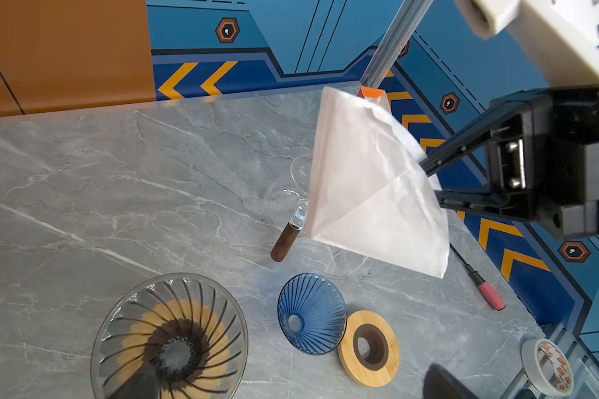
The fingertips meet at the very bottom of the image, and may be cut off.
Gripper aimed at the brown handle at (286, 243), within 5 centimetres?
no
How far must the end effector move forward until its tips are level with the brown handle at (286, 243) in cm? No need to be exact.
28
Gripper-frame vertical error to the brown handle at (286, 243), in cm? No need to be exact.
11 down
